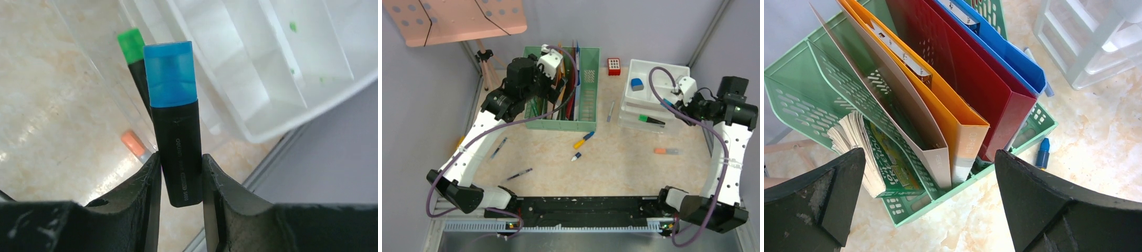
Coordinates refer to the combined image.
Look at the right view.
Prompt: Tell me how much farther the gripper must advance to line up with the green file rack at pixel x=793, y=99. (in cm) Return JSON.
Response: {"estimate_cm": 17.0}

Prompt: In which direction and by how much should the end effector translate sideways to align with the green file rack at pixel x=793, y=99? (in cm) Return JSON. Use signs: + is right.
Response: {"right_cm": -20.5}

